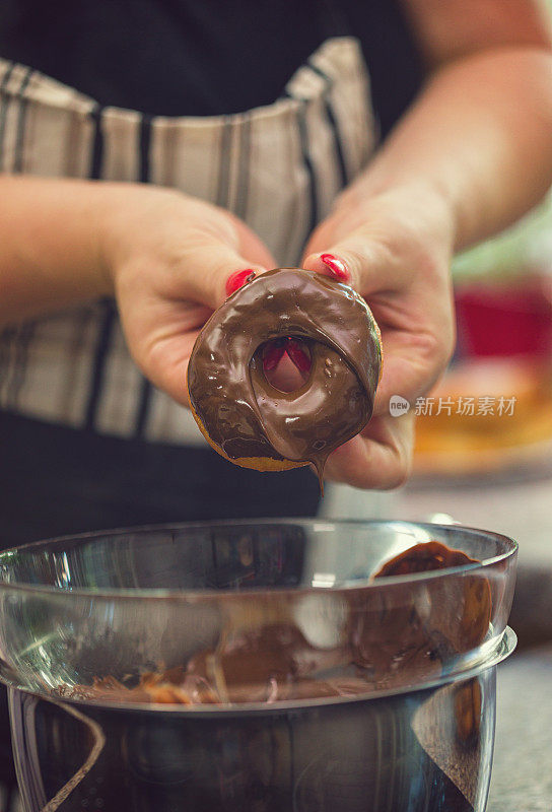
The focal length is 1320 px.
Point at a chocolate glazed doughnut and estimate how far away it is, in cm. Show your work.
Position in the image: (275, 410)
Opposite edges: (226, 457), (344, 284)
Span in the image = √((344 − 226)² + (457 − 284)²) = 209 px
Physical span ≈ 8.3 cm
Distance = focal length × physical span ÷ span in the image = 1320 × 8.3 ÷ 209 = 52.4 cm
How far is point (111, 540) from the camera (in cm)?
56.1
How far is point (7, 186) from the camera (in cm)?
67.8
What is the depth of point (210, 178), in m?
0.736
